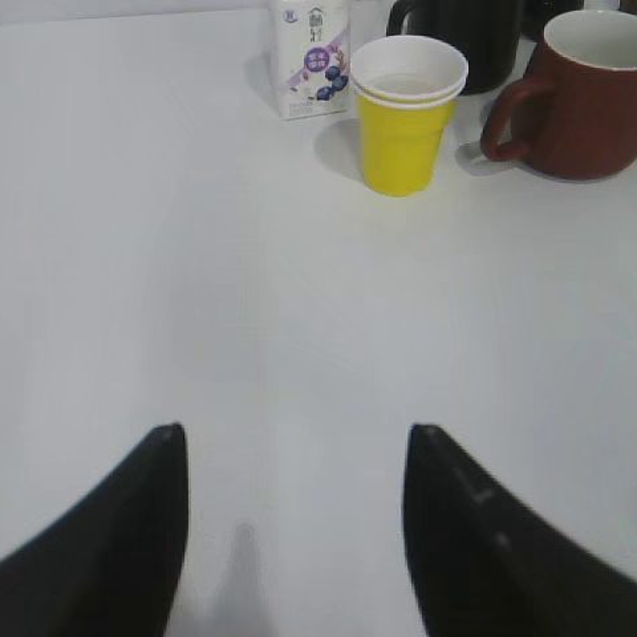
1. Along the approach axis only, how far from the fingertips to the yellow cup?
~0.302 metres
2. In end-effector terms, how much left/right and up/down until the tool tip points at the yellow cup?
Right by 0.069 metres / up by 0.034 metres
